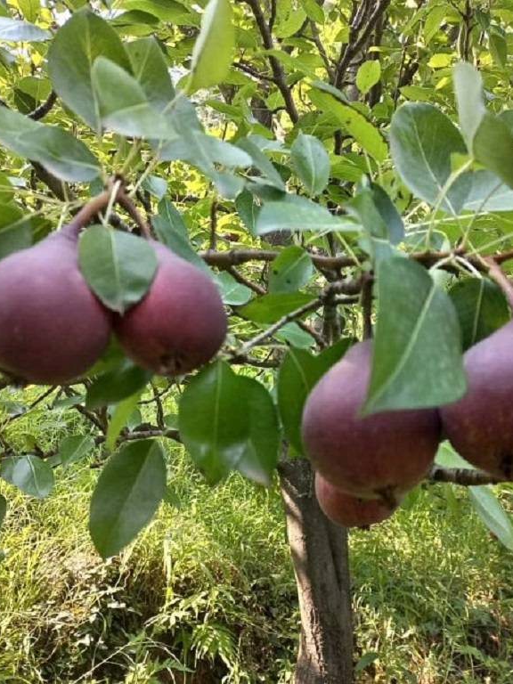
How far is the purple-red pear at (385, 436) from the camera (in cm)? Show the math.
Edges: (318, 381), (418, 484)
True size ≈ 9.0 cm
Apparent size = √((418 - 318)² + (484 - 381)²) = 144 px
Focal length ≈ 690 px
Depth = focal length × true size / apparent size = 690 × 9.0 / 144 = 43.1 cm
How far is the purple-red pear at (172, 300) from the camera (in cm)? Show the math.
Edges: (197, 266), (150, 371)
True size ≈ 7.8 cm
Apparent size = √((197 - 150)² + (371 - 266)²) = 115 px
Depth = focal length × true size / apparent size = 690 × 7.8 / 115 = 46.8 cm
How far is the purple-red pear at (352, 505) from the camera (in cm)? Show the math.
Edges: (314, 480), (394, 511)
True size ≈ 7.5 cm
Apparent size = √((394 - 314)² + (511 - 480)²) = 86 px
Depth = focal length × true size / apparent size = 690 × 7.5 / 86 = 60.2 cm
